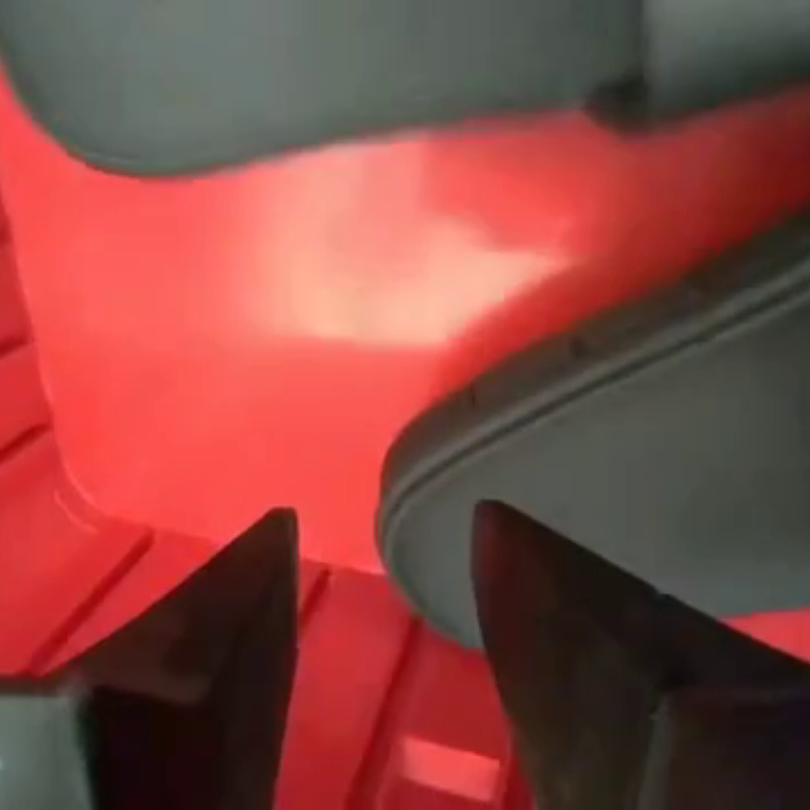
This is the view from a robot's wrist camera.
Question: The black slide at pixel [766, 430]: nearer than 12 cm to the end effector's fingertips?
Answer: yes

